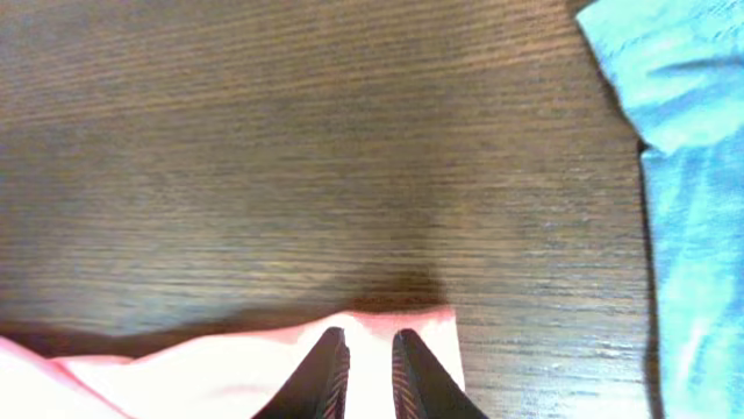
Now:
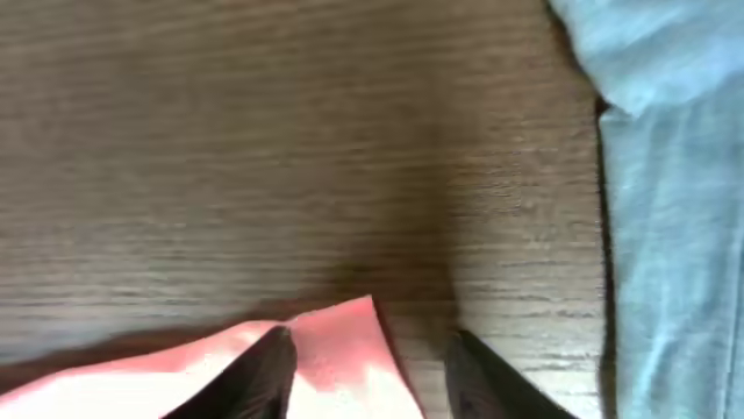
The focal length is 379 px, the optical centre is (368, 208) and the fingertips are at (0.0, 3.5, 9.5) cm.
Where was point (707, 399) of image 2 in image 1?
[737, 383]
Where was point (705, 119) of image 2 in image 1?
[725, 157]
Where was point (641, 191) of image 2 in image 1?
[676, 211]
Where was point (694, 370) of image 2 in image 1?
[726, 358]
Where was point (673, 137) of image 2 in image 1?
[701, 171]
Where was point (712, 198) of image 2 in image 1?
[734, 218]
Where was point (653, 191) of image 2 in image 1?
[687, 211]
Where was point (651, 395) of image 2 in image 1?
[691, 380]
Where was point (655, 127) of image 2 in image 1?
[686, 162]
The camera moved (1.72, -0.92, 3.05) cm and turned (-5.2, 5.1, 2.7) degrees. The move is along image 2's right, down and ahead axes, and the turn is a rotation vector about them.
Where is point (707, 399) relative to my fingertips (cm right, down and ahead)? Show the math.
Match in image 1: (737, 383)
Lens distortion: small
With the camera's turn undone = (737, 383) rotated by (5.2, -5.1, -2.7) degrees = (672, 317)
Disparity in y = 317 − 399 = -82 px
Pixels from centre = 317 − 208 = 109 px
Depth = (focal length × move down − pixels from centre × move ahead) / disparity = (379 × (-0.92) − 109 × 3.05) / (-82) = (-348.68 − 332.45) / (-82) = -681.13 / (-82) = 8.3 cm
Right of the camera = (x − centre x) × depth / focal length = (707 − 368) × 8.3 / 379 = 7.4 cm
Down from the camera = (y − centre y) × depth / focal length = (399 − 208) × 8.3 / 379 = 4.2 cm
Offset = (right, down, depth) − fingertips = (7.4, 4.2, 8.3) − (0.0, 3.5, 9.5) = (7.4, 0.7, -1.2) cm
Between the fingers? no
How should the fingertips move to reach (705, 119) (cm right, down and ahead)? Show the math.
Match in image 1: (725, 157)
Lens distortion: small
With the camera's turn undone = (725, 157) rotated by (5.2, -5.1, -2.7) degrees = (668, 111)
Disparity in x = 668 − 705 = -37 px
Pixels from centre = 668 − 368 = 300 px
Depth = (focal length × move right − pixels from centre × move ahead) / disparity = (379 × 1.72 − 300 × 3.05) / (-37) = (651.88 − 915) / (-37) = -263.12 / (-37) = 7.1 cm
Right of the camera = (x − centre x) × depth / focal length = (705 − 368) × 7.1 / 379 = 6.3 cm
Down from the camera = (y − centre y) × depth / focal length = (119 − 208) × 7.1 / 379 = -1.7 cm
Offset = (right, down, depth) − fingertips = (6.3, -1.7, 7.1) − (0.0, 3.5, 9.5) = (6.3, -5.2, -2.4) cm
Between the fingers? no
